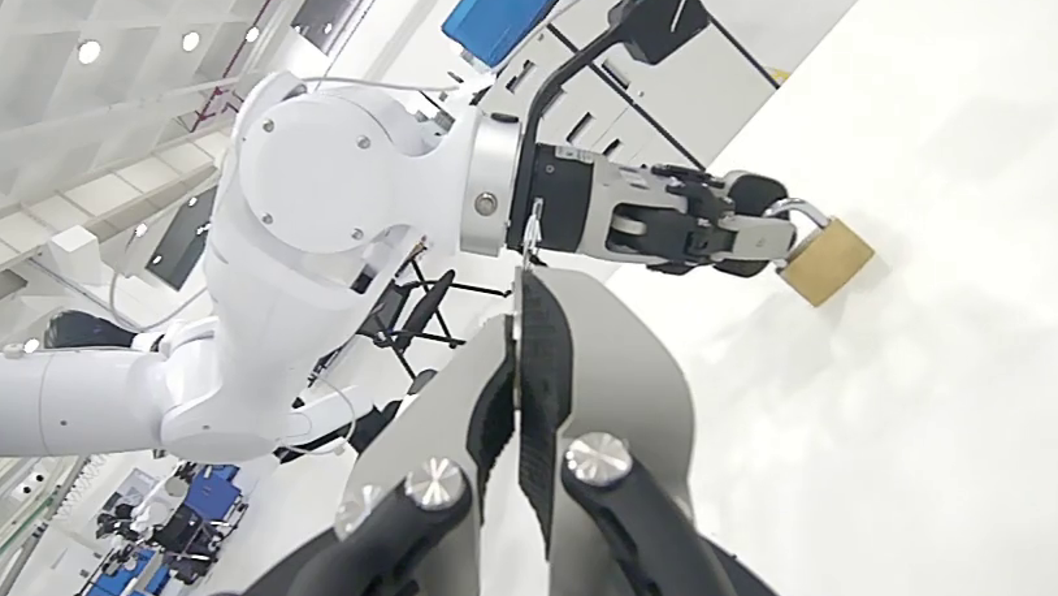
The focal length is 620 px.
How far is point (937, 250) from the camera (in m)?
0.299
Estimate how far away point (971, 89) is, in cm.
34.6
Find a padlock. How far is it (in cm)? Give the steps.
Location: (827, 257)
Edges: (780, 274), (835, 219)
Size in pixels = √((835 − 780)² + (274 − 219)²) = 78 px
Real size ≈ 4.1 cm
Distance from the camera = focal length × real size ÷ size in pixels = 620 × 4.1 ÷ 78 = 32.6 cm
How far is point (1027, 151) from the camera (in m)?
0.285
